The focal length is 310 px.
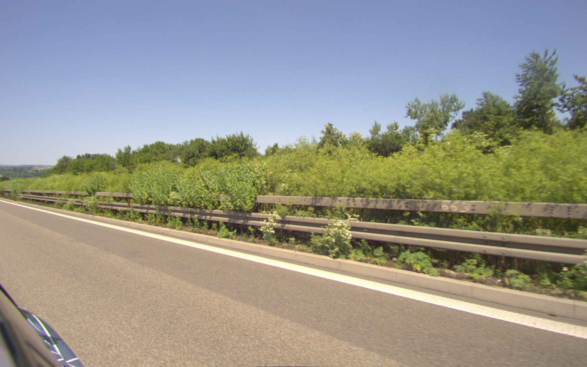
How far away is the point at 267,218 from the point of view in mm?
7100

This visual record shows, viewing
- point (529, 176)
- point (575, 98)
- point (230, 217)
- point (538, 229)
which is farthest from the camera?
point (575, 98)

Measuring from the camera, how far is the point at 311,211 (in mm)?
6878

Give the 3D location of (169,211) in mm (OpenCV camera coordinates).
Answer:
(-3890, 901, 9904)

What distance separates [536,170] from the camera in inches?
167

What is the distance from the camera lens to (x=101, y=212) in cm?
1523

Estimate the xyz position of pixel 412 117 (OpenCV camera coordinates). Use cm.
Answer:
(1329, -673, 3274)

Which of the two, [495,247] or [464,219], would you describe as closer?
[495,247]

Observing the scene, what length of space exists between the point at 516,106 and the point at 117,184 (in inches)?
1176

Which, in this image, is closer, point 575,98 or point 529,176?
point 529,176

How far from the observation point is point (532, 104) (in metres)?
24.8

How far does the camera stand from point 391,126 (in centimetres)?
3348

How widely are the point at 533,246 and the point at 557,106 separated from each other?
26.6 m

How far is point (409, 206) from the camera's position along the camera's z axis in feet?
17.0

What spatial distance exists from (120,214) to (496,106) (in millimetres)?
29832

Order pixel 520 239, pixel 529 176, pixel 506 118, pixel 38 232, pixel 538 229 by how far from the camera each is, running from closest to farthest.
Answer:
pixel 520 239
pixel 538 229
pixel 529 176
pixel 38 232
pixel 506 118

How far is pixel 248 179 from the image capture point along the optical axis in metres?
8.21

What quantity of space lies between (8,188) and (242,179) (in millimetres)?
48215

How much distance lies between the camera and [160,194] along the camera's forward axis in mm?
10337

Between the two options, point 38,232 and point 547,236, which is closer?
point 547,236

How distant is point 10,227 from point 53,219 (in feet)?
10.9

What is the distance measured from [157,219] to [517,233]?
10.1 m

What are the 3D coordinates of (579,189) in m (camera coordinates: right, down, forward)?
(3.88, 0.09, 4.07)
